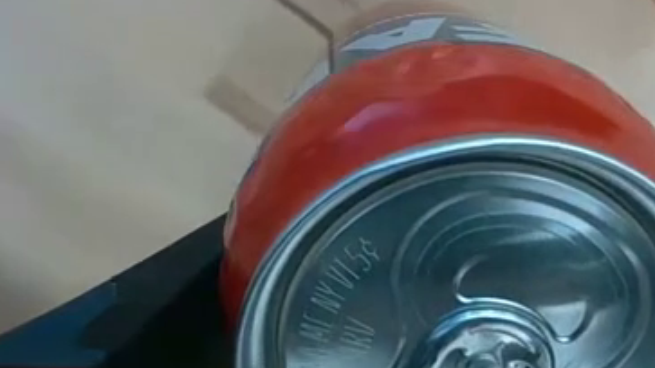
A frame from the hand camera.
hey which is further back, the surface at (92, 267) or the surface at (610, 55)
the surface at (92, 267)
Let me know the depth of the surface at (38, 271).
24.8 centimetres
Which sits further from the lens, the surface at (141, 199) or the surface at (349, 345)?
the surface at (141, 199)
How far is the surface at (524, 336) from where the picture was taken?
7.3 centimetres
